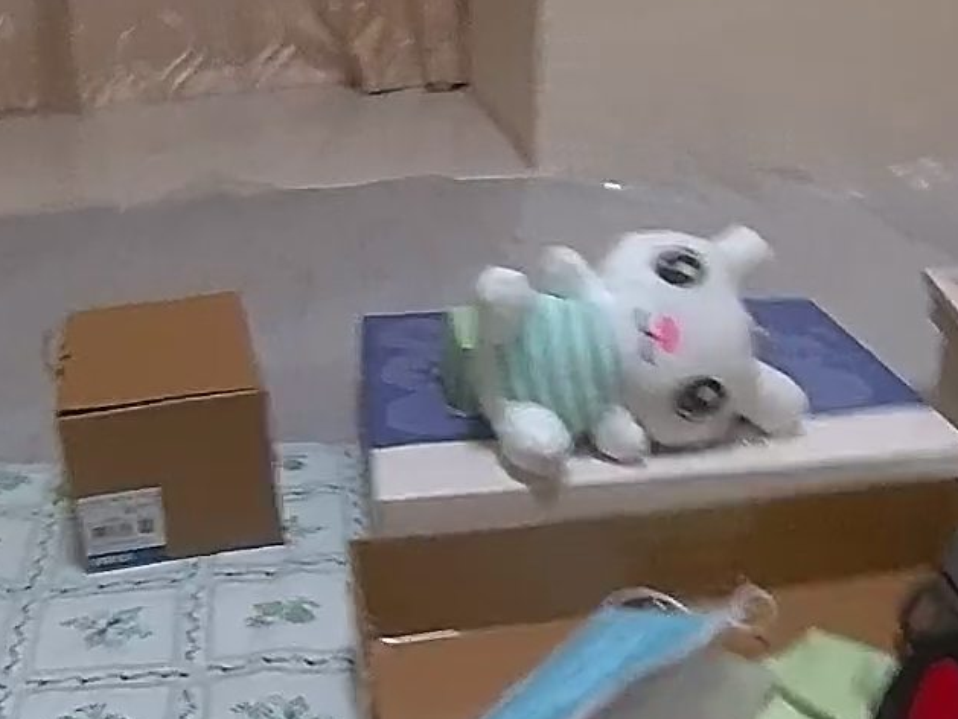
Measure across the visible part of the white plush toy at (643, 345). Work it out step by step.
Real size ~ 15.8 cm
Edges: (473, 377), (753, 325)
Apparent size = sqrt((753 - 473)**2 + (377 - 325)**2) = 285 px
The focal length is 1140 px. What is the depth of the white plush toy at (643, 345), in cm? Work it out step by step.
Depth = focal length * real size / apparent size = 1140 * 15.8 / 285 = 63.2 cm
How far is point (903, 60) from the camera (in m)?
1.50
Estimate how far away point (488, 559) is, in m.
0.56
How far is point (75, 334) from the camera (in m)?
0.65
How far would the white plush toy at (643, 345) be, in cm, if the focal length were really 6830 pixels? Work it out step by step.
Depth = focal length * real size / apparent size = 6830 * 15.8 / 285 = 378.6 cm
